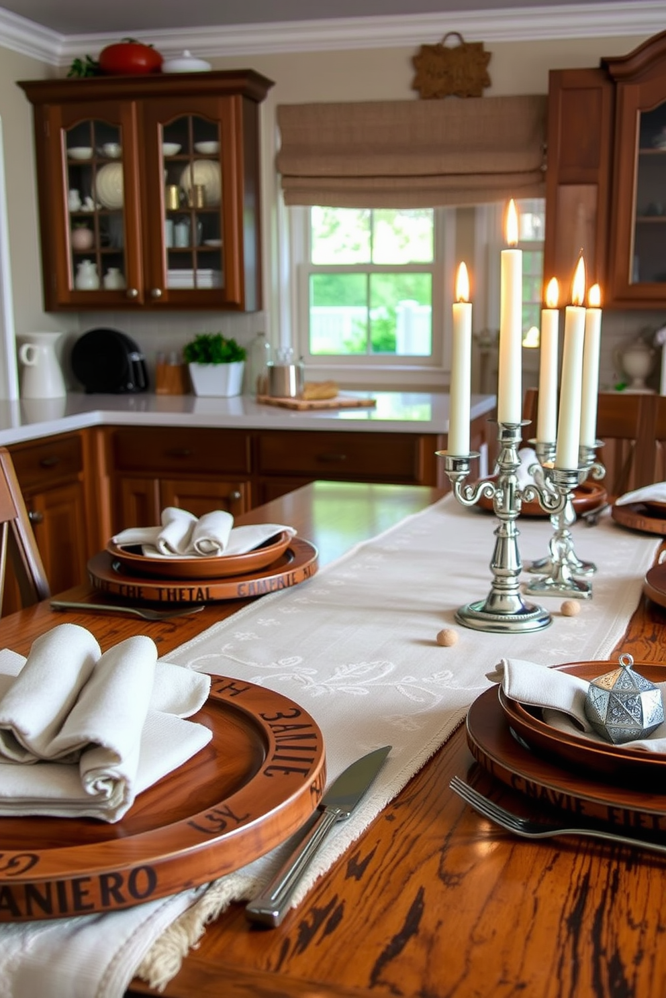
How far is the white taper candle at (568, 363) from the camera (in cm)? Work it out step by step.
Opposite edges: (579, 255), (568, 471)
Physical size ~ 26.9 cm
Apparent size = sqrt((579 - 568)**2 + (471 - 255)**2) = 216 px
Focal length ~ 1010 px
Distance from the camera = focal length * physical size / apparent size = 1010 * 26.9 / 216 = 125.8 cm
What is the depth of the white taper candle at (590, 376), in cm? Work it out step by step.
Opposite edges: (595, 284), (587, 448)
Physical size ~ 24.0 cm
Apparent size = sqrt((595 - 587)**2 + (448 - 284)**2) = 164 px
Distance from the camera = focal length * physical size / apparent size = 1010 * 24.0 / 164 = 147.8 cm
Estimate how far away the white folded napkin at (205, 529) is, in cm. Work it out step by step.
Opposite edges: (114, 535), (295, 534)
Physical size ~ 26.9 cm
Apparent size = sqrt((295 - 114)**2 + (535 - 534)**2) = 181 px
Distance from the camera = focal length * physical size / apparent size = 1010 * 26.9 / 181 = 150.1 cm
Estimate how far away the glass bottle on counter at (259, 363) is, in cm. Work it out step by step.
Opposite edges: (259, 332), (259, 394)
Physical size ~ 26.0 cm
Apparent size = 394 - 332 = 62 px
Distance from the camera = focal length * physical size / apparent size = 1010 * 26.0 / 62 = 423.5 cm
